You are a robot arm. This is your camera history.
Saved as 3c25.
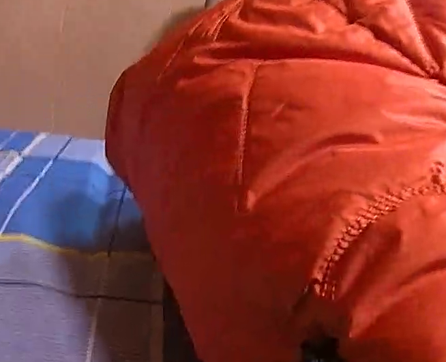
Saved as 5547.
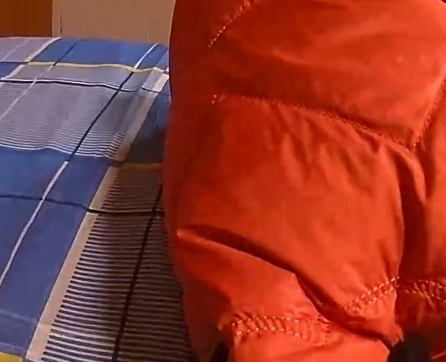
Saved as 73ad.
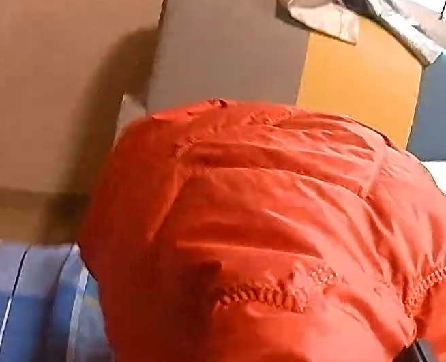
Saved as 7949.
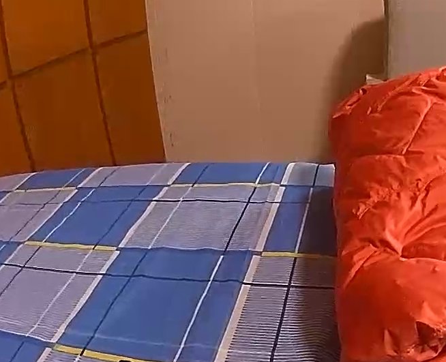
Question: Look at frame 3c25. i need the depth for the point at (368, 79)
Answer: 14.2 centimetres

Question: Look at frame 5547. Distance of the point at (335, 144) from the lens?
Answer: 10.9 centimetres

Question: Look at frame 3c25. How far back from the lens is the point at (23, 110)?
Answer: 136.7 centimetres

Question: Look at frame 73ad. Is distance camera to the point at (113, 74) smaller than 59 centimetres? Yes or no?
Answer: no

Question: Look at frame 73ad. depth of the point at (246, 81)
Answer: 97.9 centimetres

